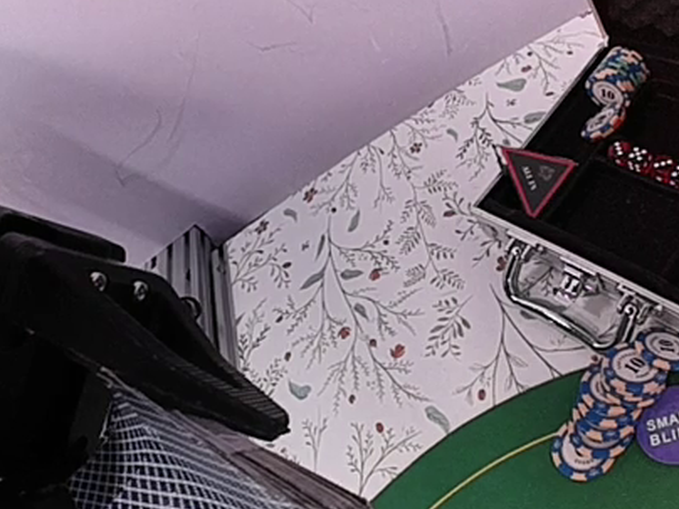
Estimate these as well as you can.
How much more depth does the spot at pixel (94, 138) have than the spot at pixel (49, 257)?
0.460 m
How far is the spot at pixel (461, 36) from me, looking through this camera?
0.600 m
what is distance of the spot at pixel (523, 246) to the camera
0.386 m
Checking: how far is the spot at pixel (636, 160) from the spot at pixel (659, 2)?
0.133 m
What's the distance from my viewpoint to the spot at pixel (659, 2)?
0.367 m
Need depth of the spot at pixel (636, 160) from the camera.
0.371 m
